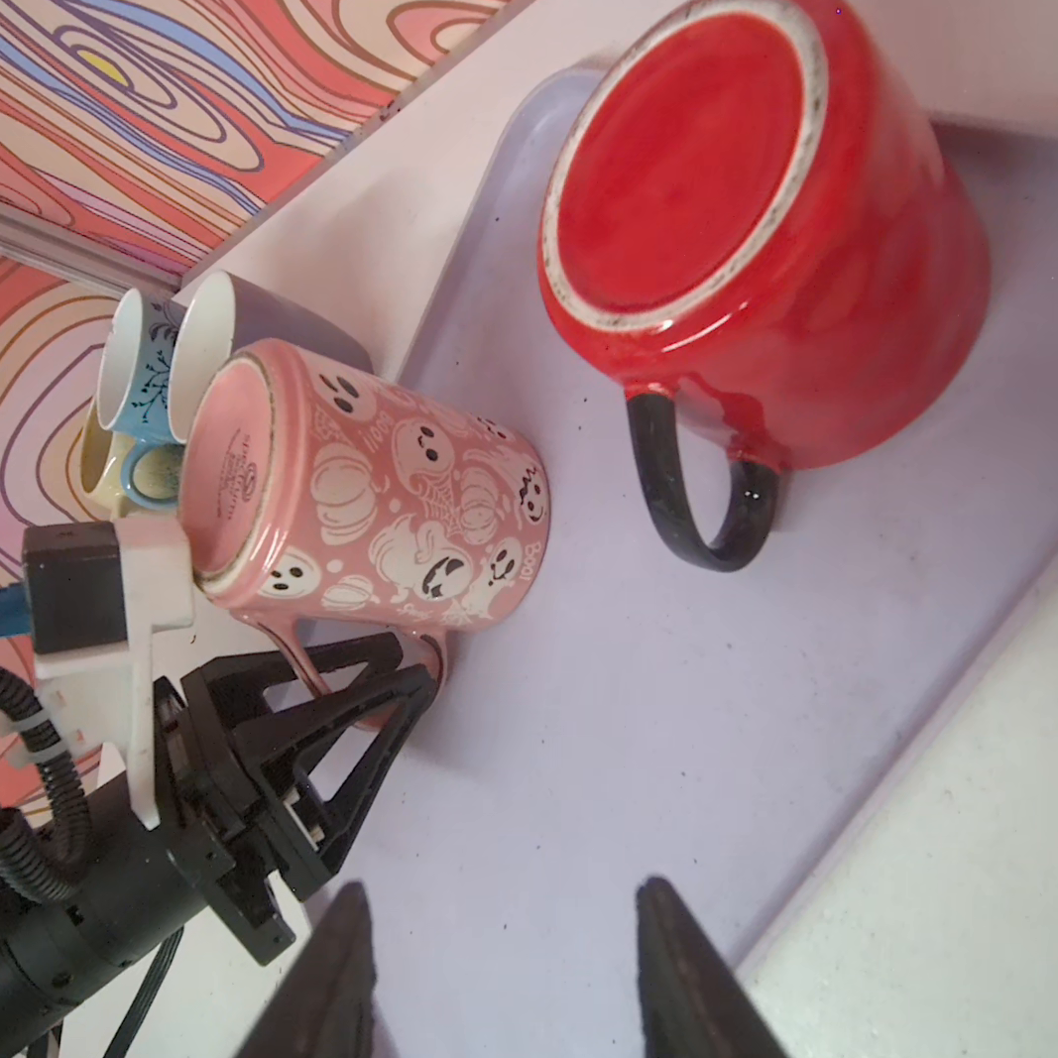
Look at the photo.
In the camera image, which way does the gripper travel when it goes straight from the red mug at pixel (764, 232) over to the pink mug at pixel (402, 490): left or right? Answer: left
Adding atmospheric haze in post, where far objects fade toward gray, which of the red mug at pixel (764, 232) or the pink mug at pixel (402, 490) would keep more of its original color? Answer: the red mug
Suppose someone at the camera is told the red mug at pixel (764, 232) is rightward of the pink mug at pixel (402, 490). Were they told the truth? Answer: yes
